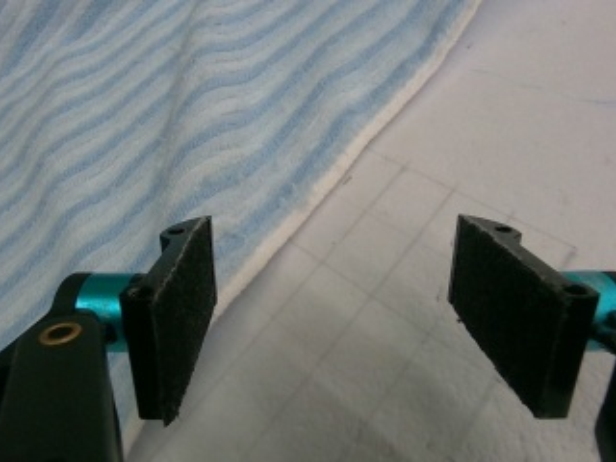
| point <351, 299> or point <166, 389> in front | point <166, 389> |
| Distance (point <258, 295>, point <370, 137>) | 2.9 inches |
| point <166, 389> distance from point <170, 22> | 8.8 inches |
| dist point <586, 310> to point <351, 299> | 2.8 inches |
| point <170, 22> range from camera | 9.1 inches |
